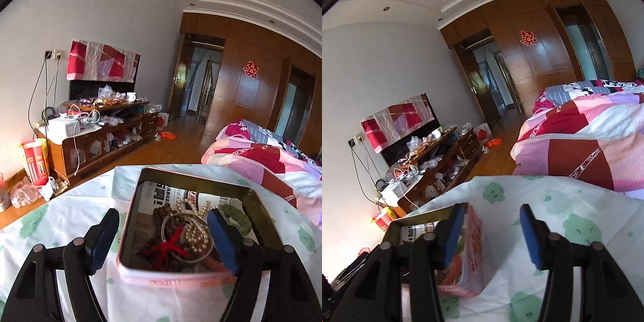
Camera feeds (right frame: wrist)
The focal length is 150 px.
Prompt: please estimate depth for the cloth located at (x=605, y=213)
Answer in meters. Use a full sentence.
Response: The cloth located at (x=605, y=213) appears at a camera distance of 0.14m.

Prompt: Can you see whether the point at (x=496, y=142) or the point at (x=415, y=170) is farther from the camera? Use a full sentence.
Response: In terms of distance to the camera, between the point at (x=496, y=142) and the point at (x=415, y=170) the larger belongs to the point at (x=496, y=142).

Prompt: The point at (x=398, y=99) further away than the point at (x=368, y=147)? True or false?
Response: True

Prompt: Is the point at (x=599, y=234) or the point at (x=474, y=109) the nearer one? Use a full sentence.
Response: Of the point at (x=599, y=234) and the point at (x=474, y=109), the shallower in depth is the point at (x=599, y=234).

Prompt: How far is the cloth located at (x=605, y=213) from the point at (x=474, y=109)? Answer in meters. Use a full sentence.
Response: Taking depth into account, the cloth located at (x=605, y=213) and the point at (x=474, y=109) are 3.03m apart.

